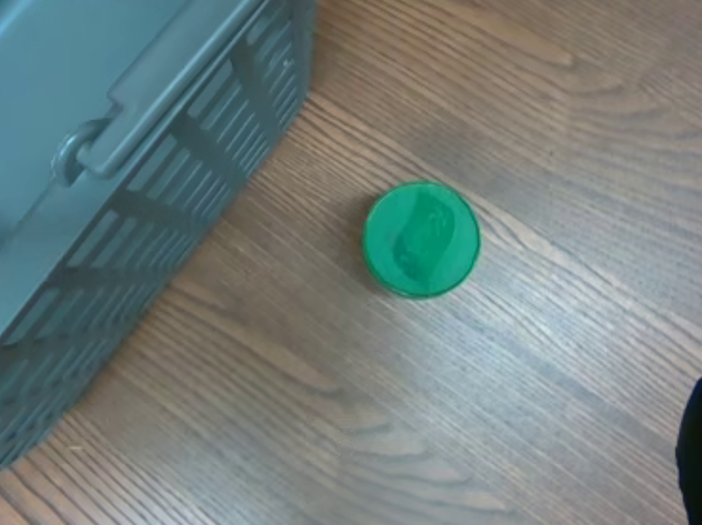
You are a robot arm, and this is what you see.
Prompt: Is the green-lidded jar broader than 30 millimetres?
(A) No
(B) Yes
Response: (B)

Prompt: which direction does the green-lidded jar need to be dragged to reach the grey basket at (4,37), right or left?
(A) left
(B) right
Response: (A)

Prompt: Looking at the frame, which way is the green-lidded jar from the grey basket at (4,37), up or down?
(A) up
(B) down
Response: (B)

